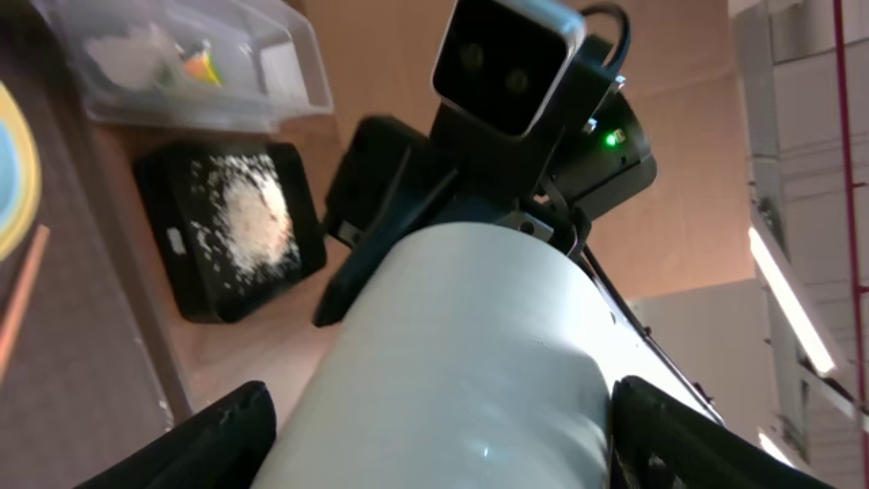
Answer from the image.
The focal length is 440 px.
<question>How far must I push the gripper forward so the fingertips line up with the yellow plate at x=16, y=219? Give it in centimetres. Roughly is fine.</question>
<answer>Roughly 17 cm.</answer>
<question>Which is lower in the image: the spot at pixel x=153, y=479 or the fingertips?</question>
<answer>The spot at pixel x=153, y=479.</answer>
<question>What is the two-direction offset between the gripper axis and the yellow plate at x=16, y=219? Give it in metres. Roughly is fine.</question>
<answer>Left by 0.26 m, then down by 0.03 m.</answer>
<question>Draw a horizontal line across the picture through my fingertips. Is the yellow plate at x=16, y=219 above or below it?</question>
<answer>Above.</answer>
